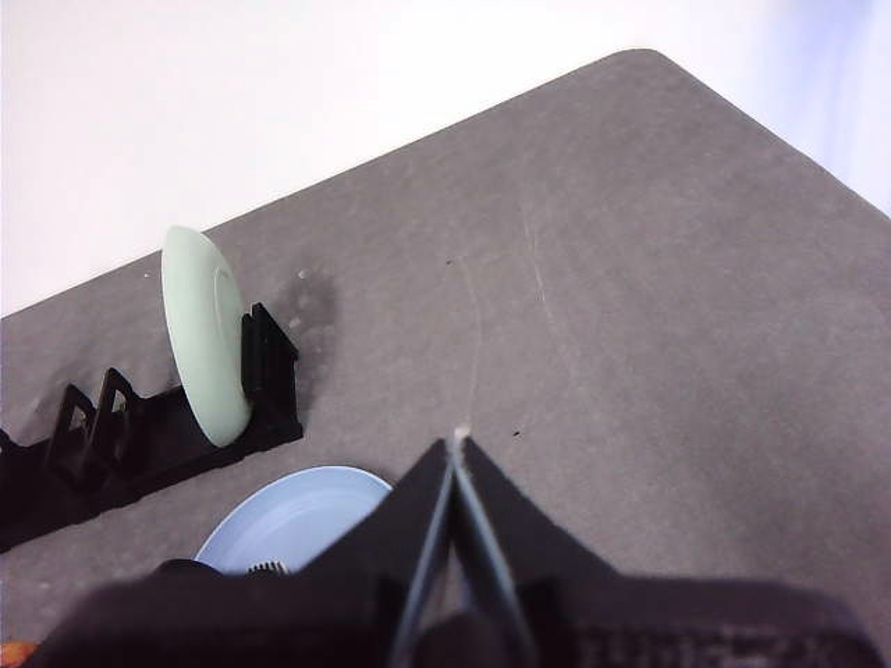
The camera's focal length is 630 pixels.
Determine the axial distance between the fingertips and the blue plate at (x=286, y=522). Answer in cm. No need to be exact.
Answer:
32 cm ahead.
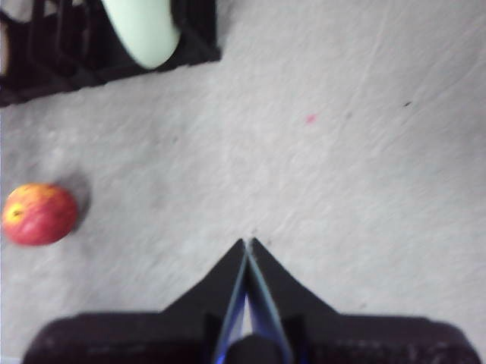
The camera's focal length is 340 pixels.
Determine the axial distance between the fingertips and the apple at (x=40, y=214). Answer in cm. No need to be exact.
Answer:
23 cm ahead.
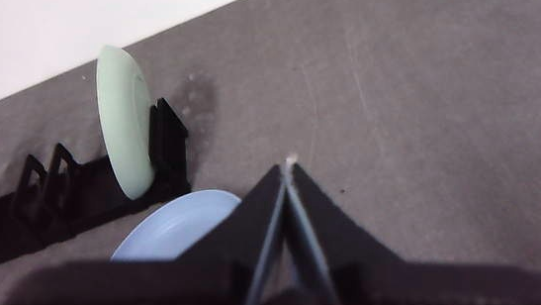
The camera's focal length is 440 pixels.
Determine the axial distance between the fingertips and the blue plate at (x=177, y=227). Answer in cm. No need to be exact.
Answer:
32 cm ahead.
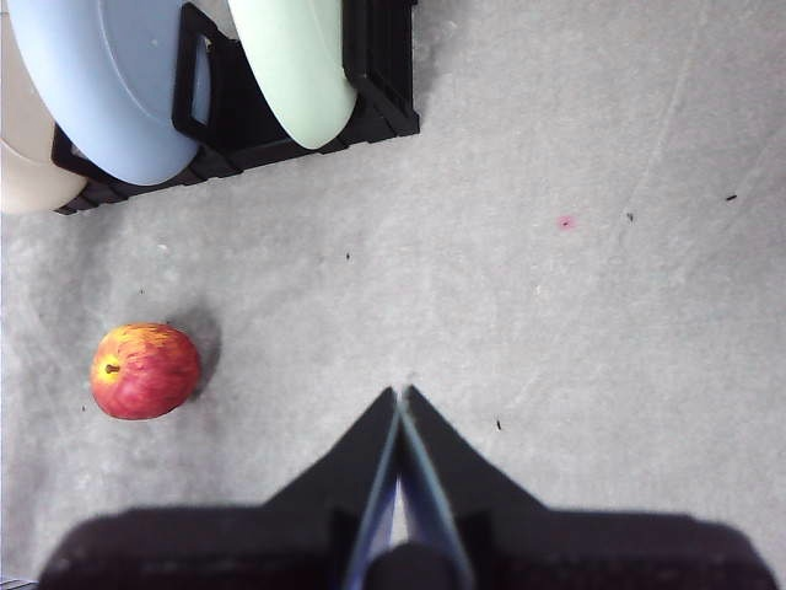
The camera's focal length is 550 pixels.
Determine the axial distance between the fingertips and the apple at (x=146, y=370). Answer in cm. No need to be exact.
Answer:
24 cm ahead.
